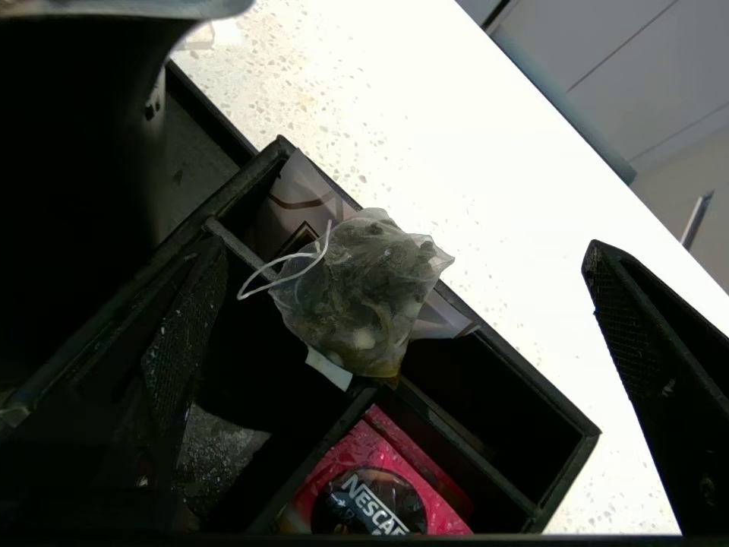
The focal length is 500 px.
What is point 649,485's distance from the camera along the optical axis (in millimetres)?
311

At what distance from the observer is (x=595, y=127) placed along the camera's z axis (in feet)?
5.952

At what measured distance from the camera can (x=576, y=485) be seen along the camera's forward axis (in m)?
0.292

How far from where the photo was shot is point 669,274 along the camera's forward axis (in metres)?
0.381

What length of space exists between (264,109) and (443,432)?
210 millimetres

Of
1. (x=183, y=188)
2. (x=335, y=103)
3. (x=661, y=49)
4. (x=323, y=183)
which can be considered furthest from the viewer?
(x=661, y=49)

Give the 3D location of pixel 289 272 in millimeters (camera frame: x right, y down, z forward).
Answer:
(-22, 0, 148)

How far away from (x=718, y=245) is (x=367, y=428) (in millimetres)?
1100

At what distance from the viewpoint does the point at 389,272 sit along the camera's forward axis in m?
0.144

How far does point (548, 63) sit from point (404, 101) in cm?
177.2

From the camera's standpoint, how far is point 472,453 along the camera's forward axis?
178 millimetres

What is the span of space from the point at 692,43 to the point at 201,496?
1799 millimetres

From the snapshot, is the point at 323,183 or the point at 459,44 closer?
the point at 323,183

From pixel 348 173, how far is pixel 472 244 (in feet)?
0.299

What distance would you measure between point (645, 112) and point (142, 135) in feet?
6.216

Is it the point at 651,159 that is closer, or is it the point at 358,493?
the point at 358,493

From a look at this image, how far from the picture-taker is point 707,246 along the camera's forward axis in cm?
103.4

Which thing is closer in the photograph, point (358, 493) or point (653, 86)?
point (358, 493)

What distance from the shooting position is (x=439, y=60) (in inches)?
14.00

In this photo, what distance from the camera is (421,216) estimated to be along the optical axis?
310 millimetres

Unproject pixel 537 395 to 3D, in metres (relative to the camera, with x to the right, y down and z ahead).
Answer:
(0.067, 0.047, 0.190)

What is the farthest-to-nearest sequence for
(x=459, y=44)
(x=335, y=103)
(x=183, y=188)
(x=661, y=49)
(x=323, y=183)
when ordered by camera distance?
(x=661, y=49), (x=459, y=44), (x=335, y=103), (x=183, y=188), (x=323, y=183)

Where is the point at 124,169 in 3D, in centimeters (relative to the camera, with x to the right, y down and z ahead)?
(-6.1, -2.7, 12.6)
